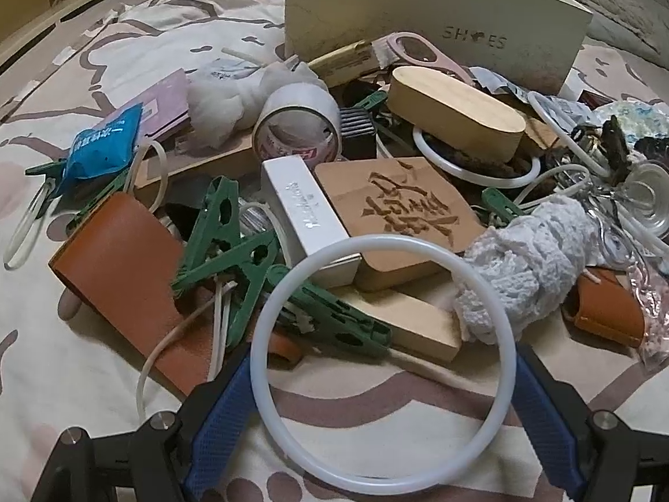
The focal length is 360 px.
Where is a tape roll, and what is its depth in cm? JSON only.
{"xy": [301, 119], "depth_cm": 15.4}
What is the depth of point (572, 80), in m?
0.411
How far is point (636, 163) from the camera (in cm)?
18.6
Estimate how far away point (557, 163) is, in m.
0.195
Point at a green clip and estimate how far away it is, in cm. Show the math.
Pixel: (340, 325)
Opposite edges: (328, 344), (348, 304)
Apparent size = √((348 - 328)² + (344 - 304)²) = 45 px
Physical size ≈ 1.7 cm
Depth = focal length × physical size / apparent size = 360 × 1.7 / 45 = 13.6 cm
